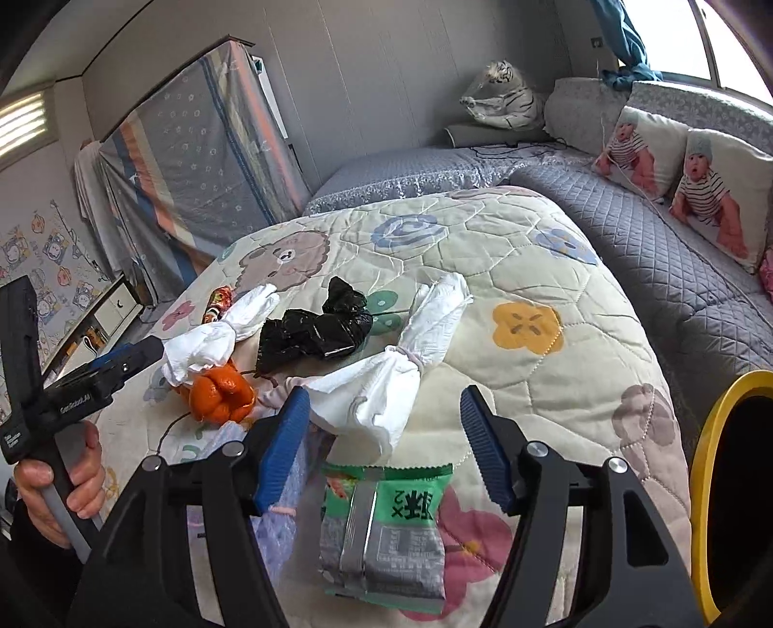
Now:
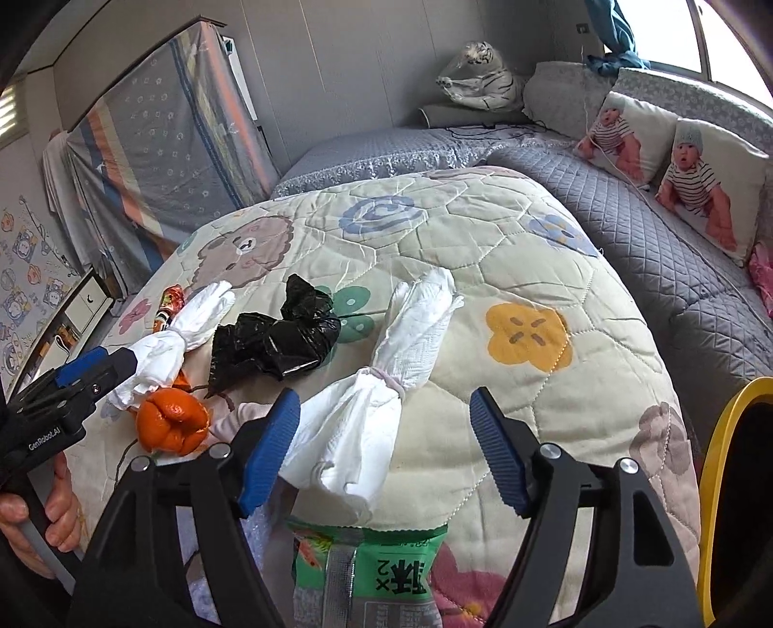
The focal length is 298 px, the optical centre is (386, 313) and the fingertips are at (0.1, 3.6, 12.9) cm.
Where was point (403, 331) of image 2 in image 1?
[423, 319]
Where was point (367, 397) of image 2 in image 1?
[393, 364]
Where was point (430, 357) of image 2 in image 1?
[444, 341]
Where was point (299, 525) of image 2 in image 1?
[332, 469]
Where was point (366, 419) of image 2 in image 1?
[391, 379]
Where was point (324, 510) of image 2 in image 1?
[354, 453]
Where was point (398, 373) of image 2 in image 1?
[418, 351]
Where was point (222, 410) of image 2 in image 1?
[267, 388]
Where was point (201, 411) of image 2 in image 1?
[249, 389]
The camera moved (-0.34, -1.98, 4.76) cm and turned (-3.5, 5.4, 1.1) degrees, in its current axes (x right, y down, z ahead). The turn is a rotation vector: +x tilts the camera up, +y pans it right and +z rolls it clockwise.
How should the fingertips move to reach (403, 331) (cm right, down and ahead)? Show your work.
Same point in image 1: (423, 319)
Lens distortion: small
Without the rotation = (423, 319) rotated by (3.5, -5.4, -1.1) degrees = (395, 300)
Shift in y = 300 − 331 = -31 px
Pixels from centre = 300 − 313 = -13 px
Depth = (focal length × move down − pixels from centre × move ahead) ÷ shift = (298 × (-1.98) − (-13) × 4.76) ÷ (-31) = (-590.04 − (-61.88)) ÷ (-31) = -528.16 ÷ (-31) = 17.0 cm
Right of the camera = (x − centre x) × depth ÷ focal length = (403 − 386) × 17.0 ÷ 298 = 1.0 cm
Down from the camera = (y − centre y) × depth ÷ focal length = (331 − 313) × 17.0 ÷ 298 = 1.0 cm
Offset = (right, down, depth) − fingertips = (1.0, 1.0, 17.0) − (0.1, 3.6, 12.9) = (0.9, -2.6, 4.1) cm
Is that point where the fingertips would close? no
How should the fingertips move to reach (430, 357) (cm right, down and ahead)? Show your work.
Same point in image 1: (444, 341)
Lens distortion: small
Without the rotation = (444, 341) rotated by (3.5, -5.4, -1.1) degrees = (415, 322)
Shift in y = 322 − 357 = -35 px
Pixels from centre = 322 − 313 = 9 px
Depth = (focal length × move down − pixels from centre × move ahead) ÷ shift = (298 × (-1.98) − 9 × 4.76) ÷ (-35) = (-590.04 − 42.84) ÷ (-35) = -632.88 ÷ (-35) = 18.1 cm
Right of the camera = (x − centre x) × depth ÷ focal length = (430 − 386) × 18.1 ÷ 298 = 2.7 cm
Down from the camera = (y − centre y) × depth ÷ focal length = (357 − 313) × 18.1 ÷ 298 = 2.7 cm
Offset = (right, down, depth) − fingertips = (2.7, 2.7, 18.1) − (0.1, 3.6, 12.9) = (2.6, -0.9, 5.2) cm
Is that point where the fingertips would close? no
